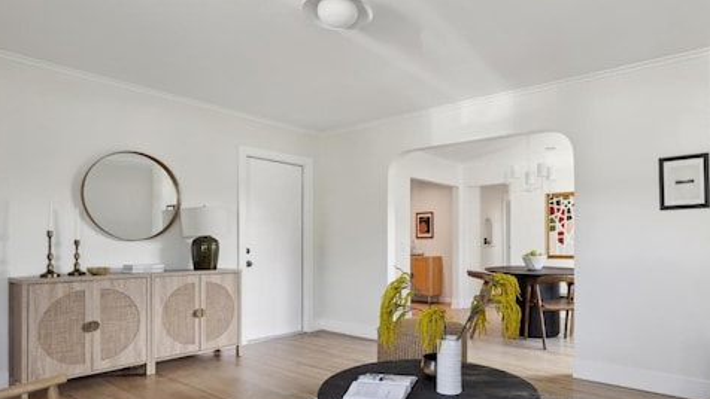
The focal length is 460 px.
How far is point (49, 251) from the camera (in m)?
3.412
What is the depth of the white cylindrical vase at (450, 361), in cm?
196.7
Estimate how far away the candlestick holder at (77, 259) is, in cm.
357.7
